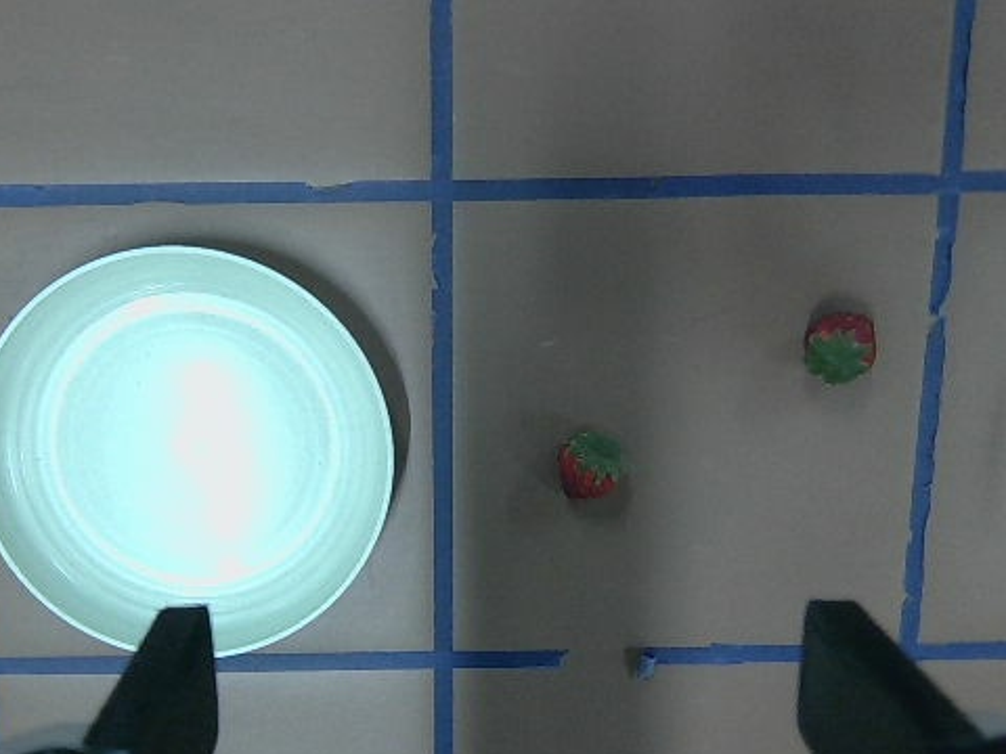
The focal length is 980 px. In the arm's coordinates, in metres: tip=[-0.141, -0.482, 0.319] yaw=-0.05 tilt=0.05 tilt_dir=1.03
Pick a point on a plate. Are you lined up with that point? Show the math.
Plate: at (183, 428)
Where the gripper would land: (459, 368)
Gap right in the image ≈ -0.133 m
Gap up in the image ≈ -0.027 m
Image right, in the arm's axes = (cos(yaw), sin(yaw)) = (cos(-0.05), sin(-0.05)) = (0.999, -0.050)
Image up, in the arm's axes = (-sin(yaw), cos(yaw)) = (0.050, 0.999)
Move = gap right × image right + gap up × image up = -0.133 × (0.999, -0.050) + (-0.027) × (0.050, 0.999) = (-0.134, -0.020) m
Target = tip + move = (-0.141, -0.482) + (-0.134, -0.020) = (-0.275, -0.502) m
Length of the move = √((-0.134)² + (-0.020)²) = 0.135 m
Lined up (within 0.02 m)? 0.135 ≥ 0.02, so no
